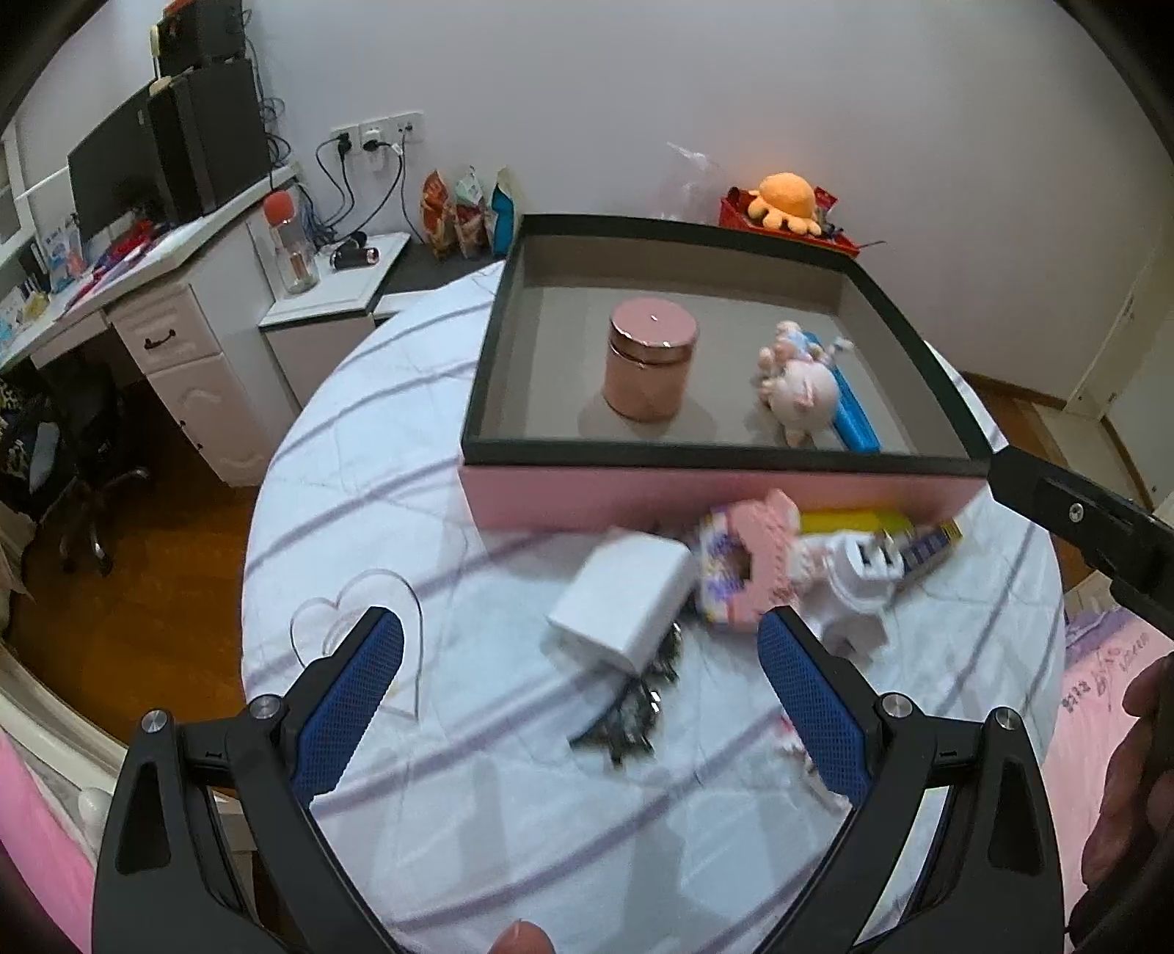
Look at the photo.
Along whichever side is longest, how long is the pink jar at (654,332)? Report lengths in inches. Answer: 2.7
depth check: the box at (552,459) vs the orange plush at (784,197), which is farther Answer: orange plush
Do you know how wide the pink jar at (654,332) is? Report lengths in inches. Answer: 1.7
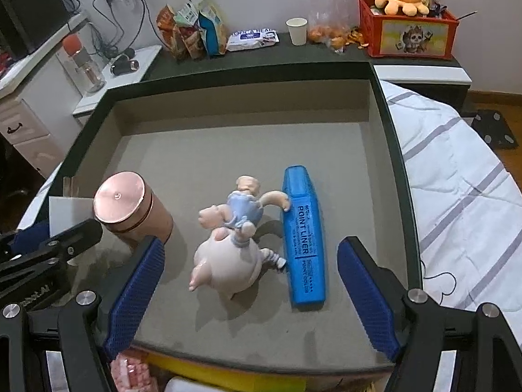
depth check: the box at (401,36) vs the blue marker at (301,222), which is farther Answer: box
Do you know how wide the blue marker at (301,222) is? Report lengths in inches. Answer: 1.0
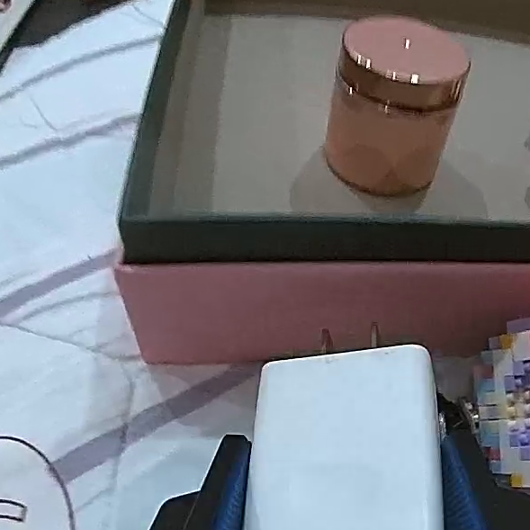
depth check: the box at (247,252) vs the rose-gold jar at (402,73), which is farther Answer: rose-gold jar
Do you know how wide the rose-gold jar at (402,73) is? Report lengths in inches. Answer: 1.7
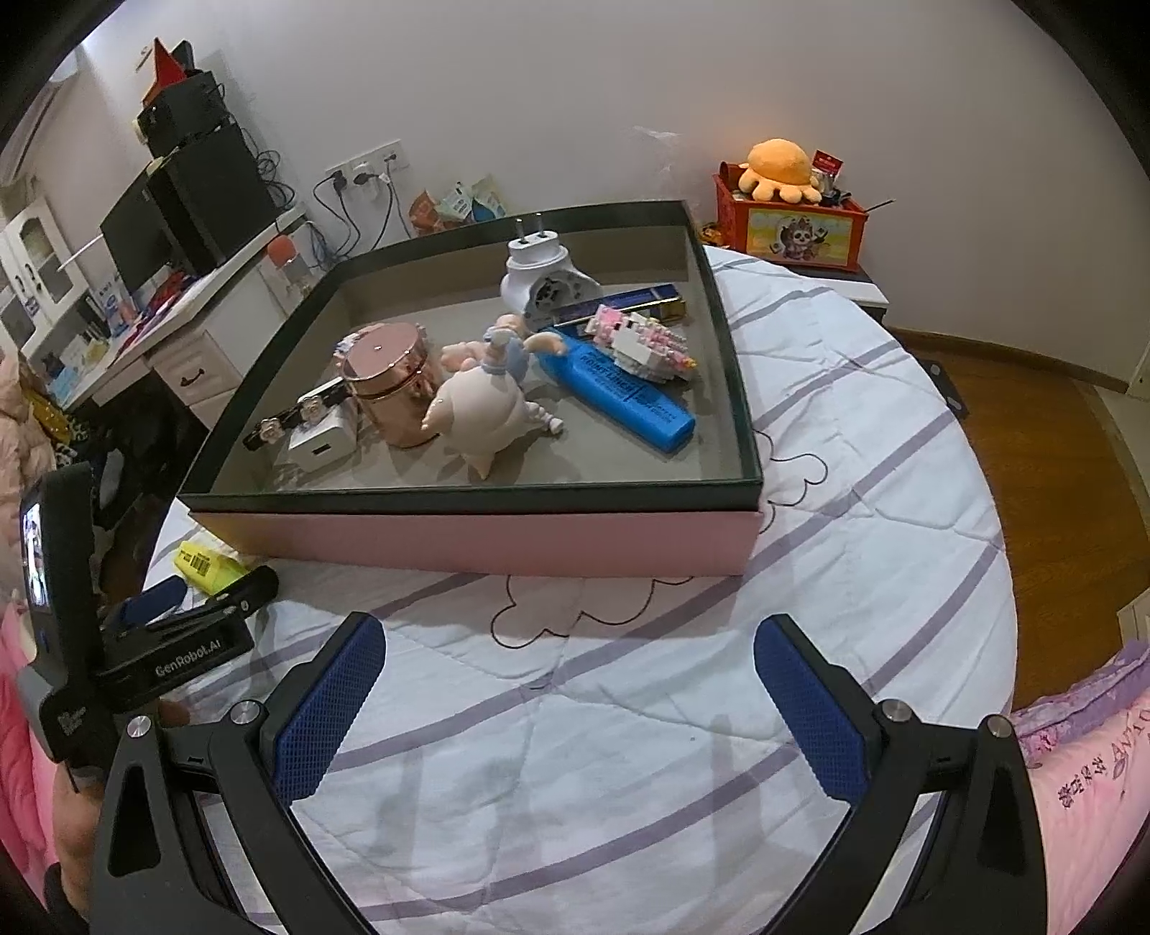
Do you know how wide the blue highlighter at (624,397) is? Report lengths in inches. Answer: 0.9
